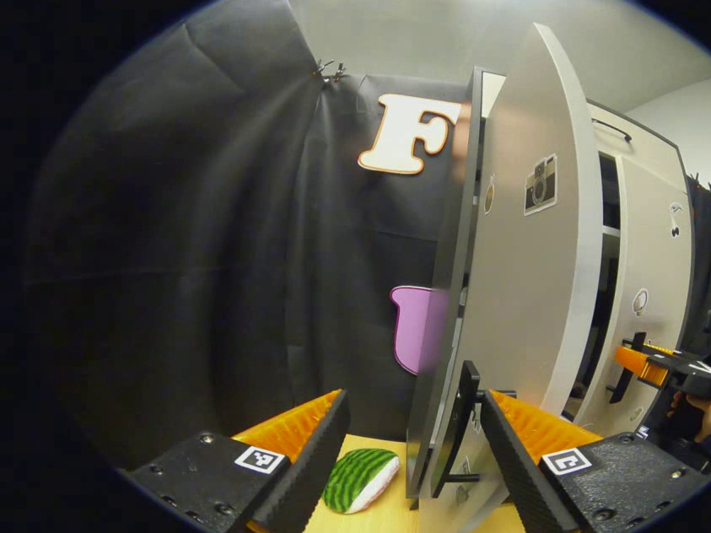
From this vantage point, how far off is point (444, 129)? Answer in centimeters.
61.2 centimeters.

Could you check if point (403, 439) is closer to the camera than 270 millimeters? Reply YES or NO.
NO

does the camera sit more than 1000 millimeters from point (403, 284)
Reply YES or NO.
NO

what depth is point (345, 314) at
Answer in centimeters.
Estimated at 67.9 centimeters.

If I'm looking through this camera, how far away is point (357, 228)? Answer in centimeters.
Roughly 66.3 centimeters.

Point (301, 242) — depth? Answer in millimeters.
I'd say 660 millimeters.

